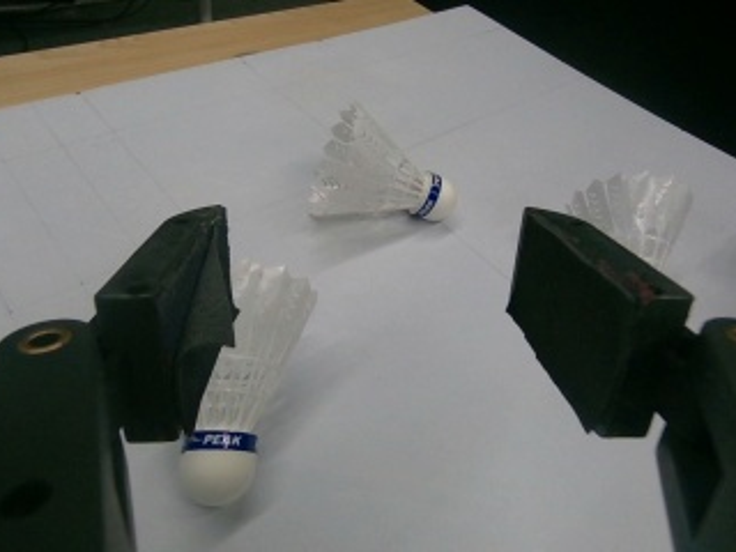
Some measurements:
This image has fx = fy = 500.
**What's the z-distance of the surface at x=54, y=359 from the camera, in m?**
approximately 0.067 m

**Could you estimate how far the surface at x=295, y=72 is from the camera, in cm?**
approximately 38.1 cm

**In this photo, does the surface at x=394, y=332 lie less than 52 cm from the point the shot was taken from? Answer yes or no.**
yes

